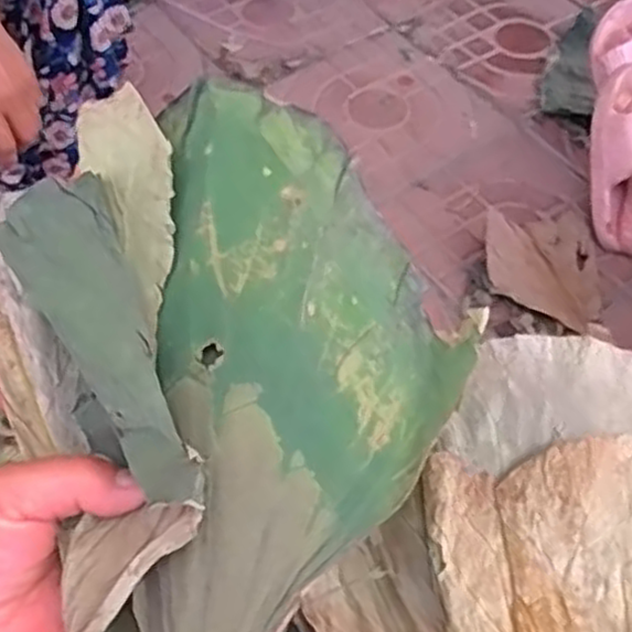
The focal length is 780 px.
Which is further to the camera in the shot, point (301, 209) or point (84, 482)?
point (301, 209)

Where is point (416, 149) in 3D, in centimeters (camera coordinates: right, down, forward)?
(15.1, -25.1, 120.0)

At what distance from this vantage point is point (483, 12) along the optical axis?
144.5 centimetres

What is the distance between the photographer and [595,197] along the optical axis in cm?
105.1

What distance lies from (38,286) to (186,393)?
0.071 meters

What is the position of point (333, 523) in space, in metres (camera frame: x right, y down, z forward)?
(0.007, 0.086, 0.320)

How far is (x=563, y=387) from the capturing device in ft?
1.515

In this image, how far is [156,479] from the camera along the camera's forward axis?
0.886ft

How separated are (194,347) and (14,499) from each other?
0.293 ft

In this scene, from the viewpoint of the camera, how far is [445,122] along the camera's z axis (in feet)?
4.068

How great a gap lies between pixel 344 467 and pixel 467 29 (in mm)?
1245

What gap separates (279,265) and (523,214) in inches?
33.48

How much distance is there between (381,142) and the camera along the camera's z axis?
1218 millimetres

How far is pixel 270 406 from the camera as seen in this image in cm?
31.9

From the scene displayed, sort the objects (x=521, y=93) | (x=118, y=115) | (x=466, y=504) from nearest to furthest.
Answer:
(x=118, y=115) → (x=466, y=504) → (x=521, y=93)

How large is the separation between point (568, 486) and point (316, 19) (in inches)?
46.64

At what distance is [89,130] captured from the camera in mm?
374

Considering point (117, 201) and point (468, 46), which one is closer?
point (117, 201)

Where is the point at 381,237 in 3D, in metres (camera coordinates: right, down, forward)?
(0.033, -0.040, 0.404)

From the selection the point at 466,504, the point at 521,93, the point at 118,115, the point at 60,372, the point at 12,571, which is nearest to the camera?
the point at 12,571

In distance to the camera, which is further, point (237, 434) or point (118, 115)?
point (118, 115)

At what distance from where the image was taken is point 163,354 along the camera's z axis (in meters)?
0.327

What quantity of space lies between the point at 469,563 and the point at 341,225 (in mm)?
189
